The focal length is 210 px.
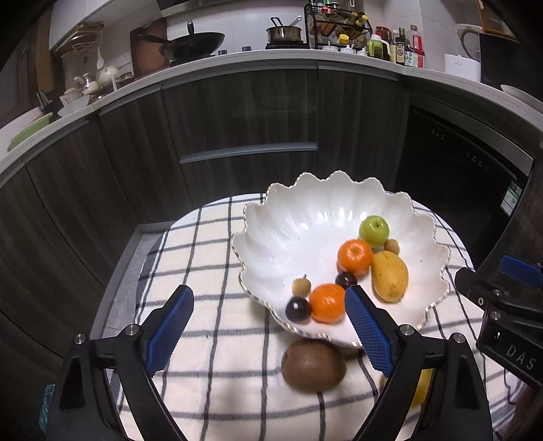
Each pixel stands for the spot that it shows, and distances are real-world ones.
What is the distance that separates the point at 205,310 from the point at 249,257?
9.2cm

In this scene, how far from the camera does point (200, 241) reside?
34.3 centimetres

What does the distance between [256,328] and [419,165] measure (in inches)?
32.95

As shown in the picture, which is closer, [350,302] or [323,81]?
[350,302]

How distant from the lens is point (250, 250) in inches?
10.29

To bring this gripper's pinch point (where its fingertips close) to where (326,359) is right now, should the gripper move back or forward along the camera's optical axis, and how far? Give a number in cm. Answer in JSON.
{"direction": "forward", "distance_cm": 2.4}

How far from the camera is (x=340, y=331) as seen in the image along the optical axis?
199 mm

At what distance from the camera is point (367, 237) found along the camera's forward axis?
0.889ft

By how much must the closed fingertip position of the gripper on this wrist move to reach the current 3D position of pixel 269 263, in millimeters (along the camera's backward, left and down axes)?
(-149, -1, 9)

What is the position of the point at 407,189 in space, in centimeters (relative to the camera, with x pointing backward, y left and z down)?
(-77.2, -61.7, -18.5)

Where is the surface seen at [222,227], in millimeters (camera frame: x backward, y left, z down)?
(-366, 83, -5)

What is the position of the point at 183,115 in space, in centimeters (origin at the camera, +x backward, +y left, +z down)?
(-67.7, 33.5, -45.2)

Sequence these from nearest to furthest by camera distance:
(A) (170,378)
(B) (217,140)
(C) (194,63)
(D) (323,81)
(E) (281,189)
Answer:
(A) (170,378) < (E) (281,189) < (C) (194,63) < (D) (323,81) < (B) (217,140)

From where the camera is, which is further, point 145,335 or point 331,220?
point 331,220

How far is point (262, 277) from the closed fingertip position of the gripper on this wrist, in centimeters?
11.9

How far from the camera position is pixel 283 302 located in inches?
9.16

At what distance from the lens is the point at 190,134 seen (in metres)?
0.738

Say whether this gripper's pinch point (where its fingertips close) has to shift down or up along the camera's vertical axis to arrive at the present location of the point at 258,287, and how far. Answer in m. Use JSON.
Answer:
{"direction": "down", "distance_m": 0.027}

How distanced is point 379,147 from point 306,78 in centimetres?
43.9

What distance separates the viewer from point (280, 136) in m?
0.769

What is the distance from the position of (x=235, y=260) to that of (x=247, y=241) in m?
0.058

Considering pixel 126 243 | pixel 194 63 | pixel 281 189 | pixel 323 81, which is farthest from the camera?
pixel 126 243

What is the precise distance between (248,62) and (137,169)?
0.673 metres

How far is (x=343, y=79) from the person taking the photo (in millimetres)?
593

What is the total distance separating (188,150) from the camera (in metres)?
0.786

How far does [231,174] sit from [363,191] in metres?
0.657
